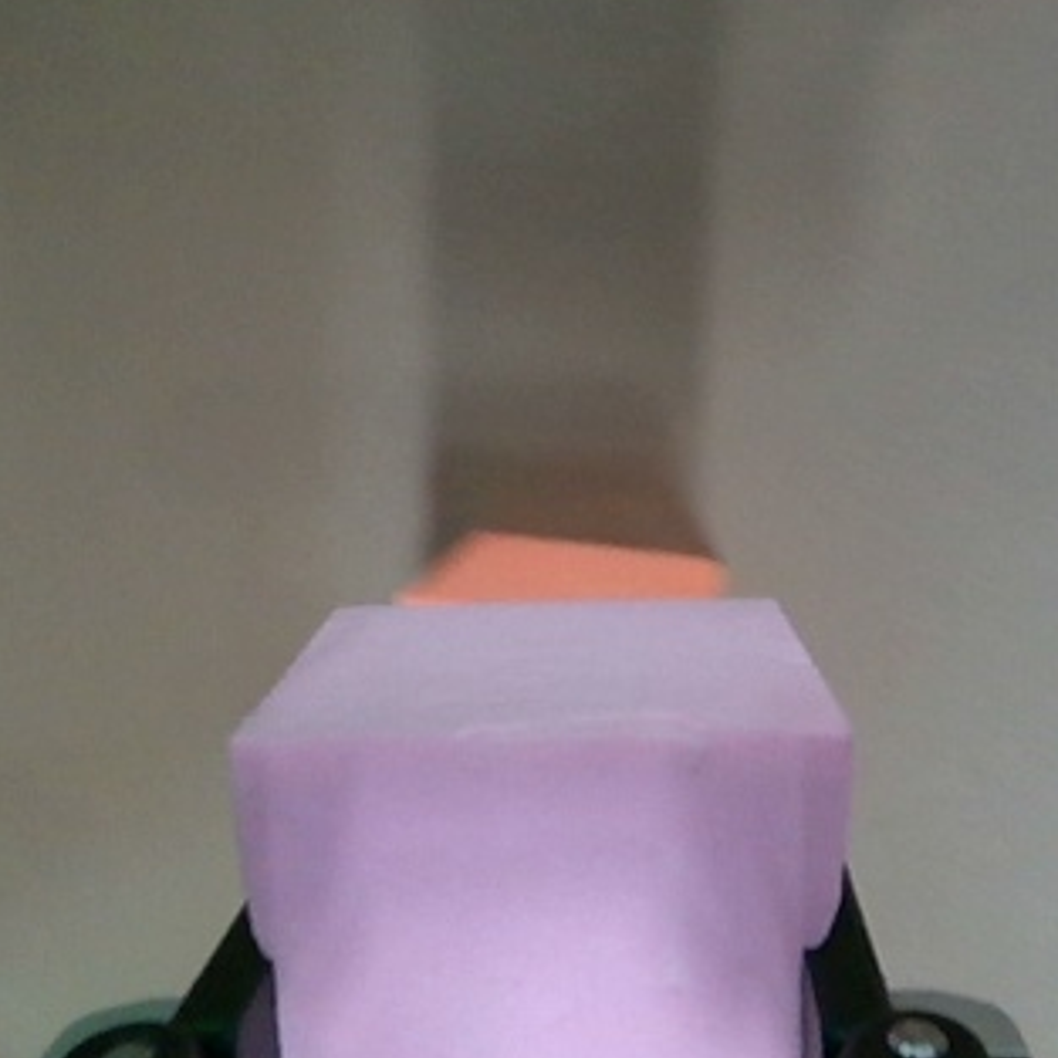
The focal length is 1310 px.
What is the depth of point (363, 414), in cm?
34.2
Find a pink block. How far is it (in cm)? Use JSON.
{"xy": [542, 833], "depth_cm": 12.5}
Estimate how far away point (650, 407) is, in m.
0.324
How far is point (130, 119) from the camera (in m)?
0.343
